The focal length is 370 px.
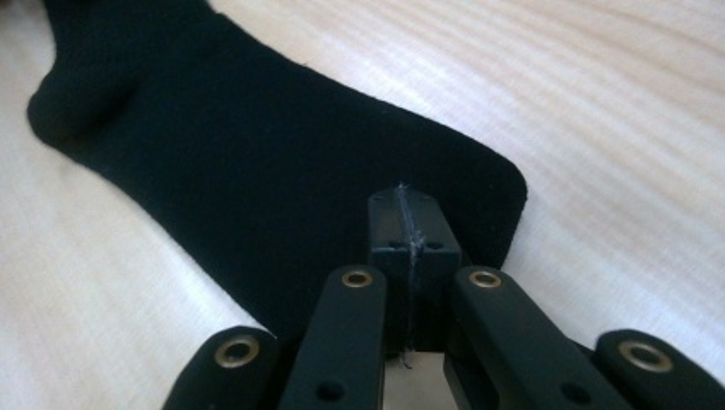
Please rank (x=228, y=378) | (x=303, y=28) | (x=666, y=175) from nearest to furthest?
(x=228, y=378) → (x=666, y=175) → (x=303, y=28)

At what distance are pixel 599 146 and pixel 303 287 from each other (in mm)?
101

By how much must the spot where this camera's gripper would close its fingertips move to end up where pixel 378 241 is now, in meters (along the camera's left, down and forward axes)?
(0.005, 0.001, -0.034)

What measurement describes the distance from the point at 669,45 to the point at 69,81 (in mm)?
237

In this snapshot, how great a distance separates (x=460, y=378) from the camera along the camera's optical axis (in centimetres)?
7.0

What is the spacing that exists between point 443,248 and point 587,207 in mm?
61

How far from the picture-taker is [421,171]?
0.100 meters

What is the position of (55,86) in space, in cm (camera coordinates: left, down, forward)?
(13.6, -5.2, 16.3)

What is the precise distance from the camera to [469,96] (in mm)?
132

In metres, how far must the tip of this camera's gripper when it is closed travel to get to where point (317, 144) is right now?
0.035

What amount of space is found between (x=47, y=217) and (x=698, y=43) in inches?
9.56

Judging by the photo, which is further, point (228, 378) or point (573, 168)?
point (573, 168)

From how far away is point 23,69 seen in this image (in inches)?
7.09

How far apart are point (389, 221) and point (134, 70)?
0.479 ft

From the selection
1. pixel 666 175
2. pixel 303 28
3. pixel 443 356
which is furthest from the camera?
pixel 303 28

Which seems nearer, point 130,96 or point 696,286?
point 696,286

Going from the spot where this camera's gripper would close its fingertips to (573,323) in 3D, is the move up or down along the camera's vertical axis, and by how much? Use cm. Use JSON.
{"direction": "down", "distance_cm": 2.5}

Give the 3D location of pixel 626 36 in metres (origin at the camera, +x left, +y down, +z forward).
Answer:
(-0.094, -0.060, 0.131)

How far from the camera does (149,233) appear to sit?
13.2 centimetres

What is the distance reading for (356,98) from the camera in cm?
12.2

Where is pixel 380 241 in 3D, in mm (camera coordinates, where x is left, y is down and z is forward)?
(-4, 8, 78)

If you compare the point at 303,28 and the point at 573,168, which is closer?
the point at 573,168

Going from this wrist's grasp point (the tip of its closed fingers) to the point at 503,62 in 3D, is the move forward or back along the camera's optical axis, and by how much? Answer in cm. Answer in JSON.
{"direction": "forward", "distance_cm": 2.3}

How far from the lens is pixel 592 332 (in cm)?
9.7

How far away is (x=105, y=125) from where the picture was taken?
156 millimetres

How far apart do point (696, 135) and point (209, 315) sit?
0.525ft

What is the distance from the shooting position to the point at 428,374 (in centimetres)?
8.3
